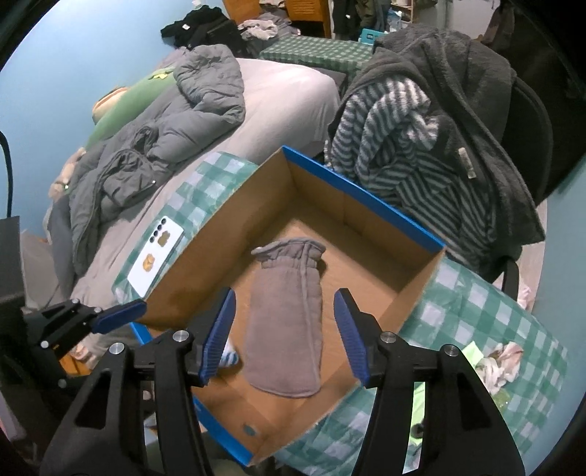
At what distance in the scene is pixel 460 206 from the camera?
0.371 meters

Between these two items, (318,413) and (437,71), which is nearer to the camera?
(318,413)

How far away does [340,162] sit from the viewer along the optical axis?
1.478 feet

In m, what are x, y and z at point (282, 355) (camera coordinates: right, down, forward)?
(-0.001, 0.141, 0.243)

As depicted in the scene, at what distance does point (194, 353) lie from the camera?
72mm

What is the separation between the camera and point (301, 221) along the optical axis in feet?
1.130

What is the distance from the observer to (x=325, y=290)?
0.984ft

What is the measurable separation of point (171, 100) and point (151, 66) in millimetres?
914

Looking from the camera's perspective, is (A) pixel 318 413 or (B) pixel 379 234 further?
(B) pixel 379 234

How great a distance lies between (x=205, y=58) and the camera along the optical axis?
2.826 feet

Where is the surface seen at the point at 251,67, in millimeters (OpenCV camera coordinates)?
(-190, -984, 1038)

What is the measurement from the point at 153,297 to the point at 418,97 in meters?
0.476

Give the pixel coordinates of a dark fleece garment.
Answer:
(476,92)

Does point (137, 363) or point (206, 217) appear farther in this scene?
point (206, 217)

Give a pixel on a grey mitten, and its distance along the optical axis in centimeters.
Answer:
(284, 322), 24.9 centimeters

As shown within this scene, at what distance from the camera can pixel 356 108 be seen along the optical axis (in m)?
0.341

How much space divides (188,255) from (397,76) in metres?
0.418

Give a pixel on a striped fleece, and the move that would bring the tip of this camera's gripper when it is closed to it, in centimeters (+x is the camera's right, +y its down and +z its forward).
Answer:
(388, 121), offset (17.9, -23.4, 19.1)

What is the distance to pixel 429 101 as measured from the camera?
0.266 meters

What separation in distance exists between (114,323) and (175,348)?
0.122m

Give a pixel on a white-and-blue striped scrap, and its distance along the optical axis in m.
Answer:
(230, 358), 0.266 m
